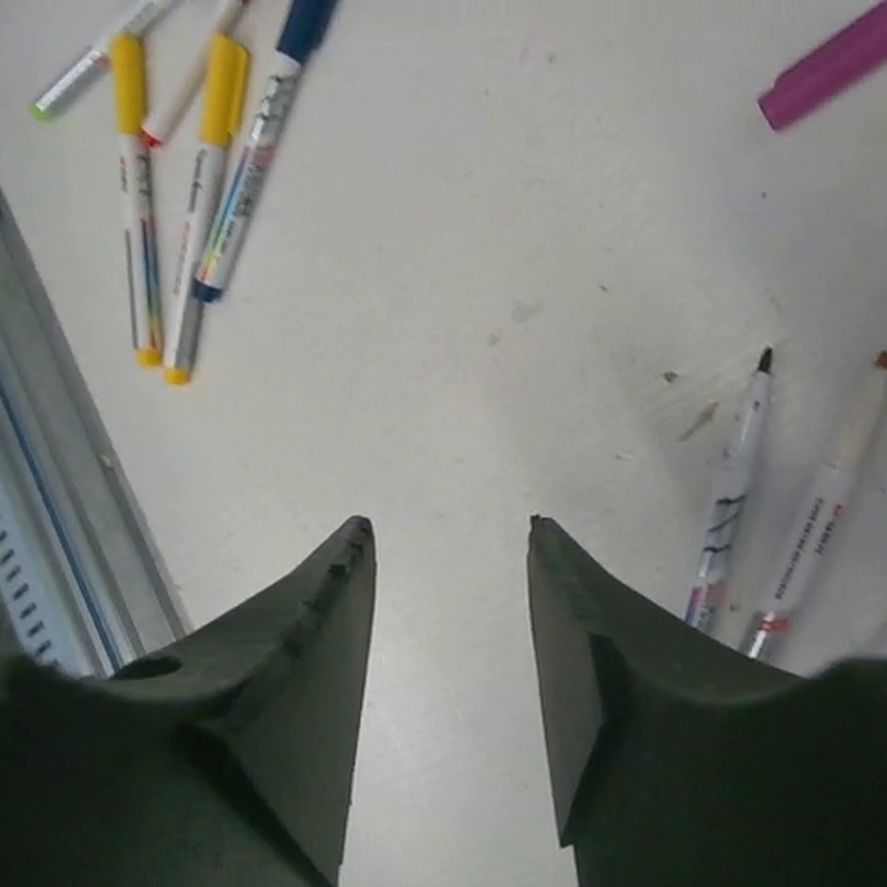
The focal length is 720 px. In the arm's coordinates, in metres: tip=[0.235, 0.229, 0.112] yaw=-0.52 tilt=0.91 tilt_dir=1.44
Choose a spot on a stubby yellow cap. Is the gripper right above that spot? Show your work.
Stubby yellow cap: pixel (126, 45)
Where the gripper would land: (584, 484)
Offset right in the image ~ -0.199 m
Offset up in the image ~ 0.179 m
Image right, in the arm's axes = (cos(yaw), sin(yaw)) = (cos(-0.52), sin(-0.52)) = (0.868, -0.497)
Image up, in the arm's axes = (-sin(yaw), cos(yaw)) = (0.497, 0.868)
Move = offset right * image right + offset up * image up = -0.199 * (0.868, -0.497) + 0.179 * (0.497, 0.868) = (-0.084, 0.254) m
Goal = tip + move = (0.235, 0.229) + (-0.084, 0.254) = (0.151, 0.483) m
Distance to move = sqrt((-0.084)**2 + 0.254**2) = 0.268 m
Lined up (within 0.02 m)? 0.268 >= 0.02, so no
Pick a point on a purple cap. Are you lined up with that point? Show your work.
Purple cap: pixel (873, 37)
Where the gripper would land: (584, 484)
Offset right in the image ~ 0.078 m
Offset up in the image ~ 0.121 m
Image right, in the arm's axes = (cos(yaw), sin(yaw)) = (cos(-0.52), sin(-0.52)) = (0.868, -0.497)
Image up, in the arm's axes = (-sin(yaw), cos(yaw)) = (0.497, 0.868)
Move = offset right * image right + offset up * image up = 0.078 * (0.868, -0.497) + 0.121 * (0.497, 0.868) = (0.128, 0.066) m
Goal = tip + move = (0.235, 0.229) + (0.128, 0.066) = (0.363, 0.295) m
Distance to move = sqrt(0.128**2 + 0.066**2) = 0.144 m
Lined up (within 0.02 m)? 0.144 >= 0.02, so no
